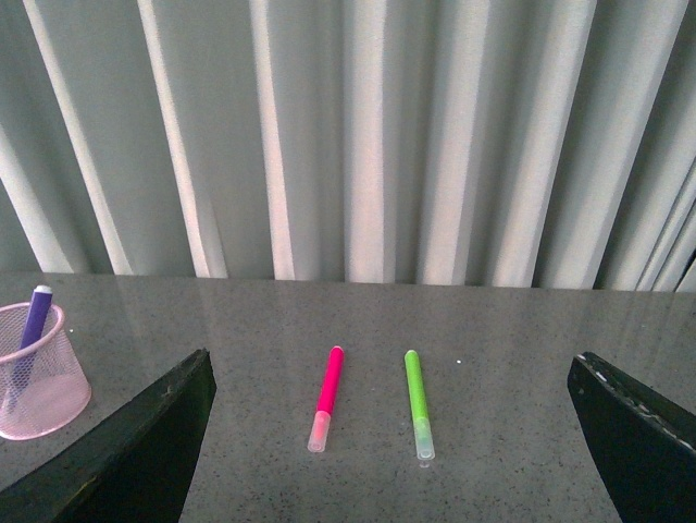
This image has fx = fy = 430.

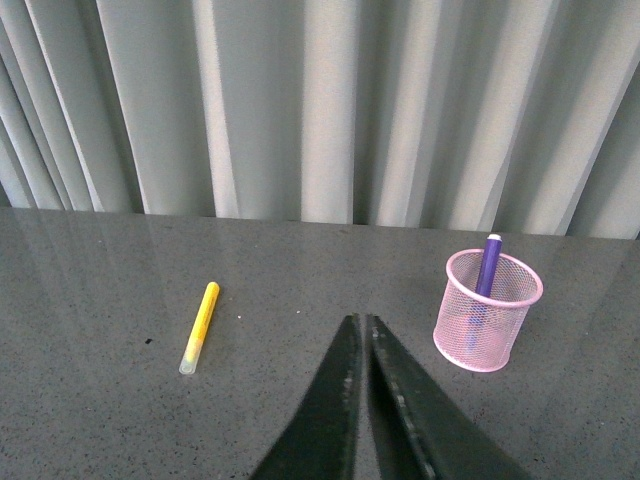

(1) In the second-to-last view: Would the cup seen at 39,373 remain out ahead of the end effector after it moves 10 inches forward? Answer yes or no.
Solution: no
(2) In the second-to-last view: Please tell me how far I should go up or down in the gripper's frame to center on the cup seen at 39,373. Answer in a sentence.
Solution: Nudge it 8.0 inches down.
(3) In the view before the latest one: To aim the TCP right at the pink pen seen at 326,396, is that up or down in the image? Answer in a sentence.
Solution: Go down to aim at the pink pen seen at 326,396.
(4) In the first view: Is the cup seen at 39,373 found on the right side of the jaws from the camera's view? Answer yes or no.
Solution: no
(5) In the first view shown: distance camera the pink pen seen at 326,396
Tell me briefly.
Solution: Close to 17.2 inches.
